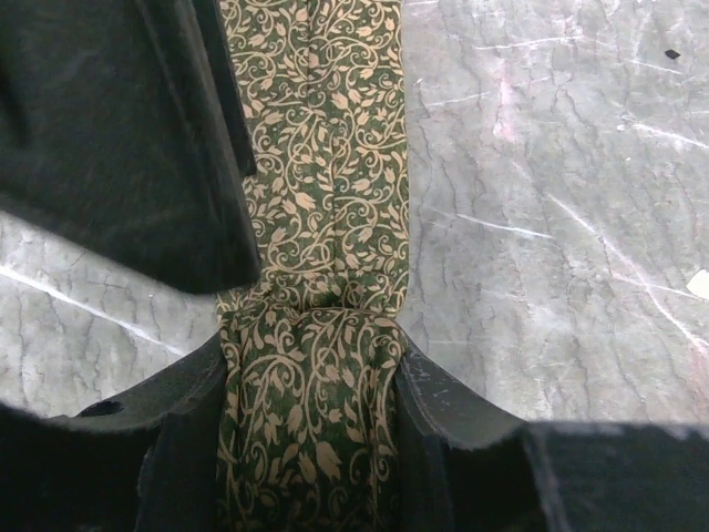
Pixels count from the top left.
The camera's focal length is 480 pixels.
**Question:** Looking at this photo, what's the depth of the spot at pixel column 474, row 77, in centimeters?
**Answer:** 17.4cm.

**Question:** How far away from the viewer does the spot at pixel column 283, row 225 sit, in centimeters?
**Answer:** 15.6cm.

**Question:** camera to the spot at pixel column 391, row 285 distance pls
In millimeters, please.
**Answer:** 154mm.

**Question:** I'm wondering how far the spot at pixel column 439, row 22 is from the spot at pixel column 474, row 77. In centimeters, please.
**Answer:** 2.6cm.

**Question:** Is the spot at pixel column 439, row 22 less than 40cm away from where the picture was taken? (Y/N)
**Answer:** Y.

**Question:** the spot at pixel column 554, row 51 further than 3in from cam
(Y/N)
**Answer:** Y.

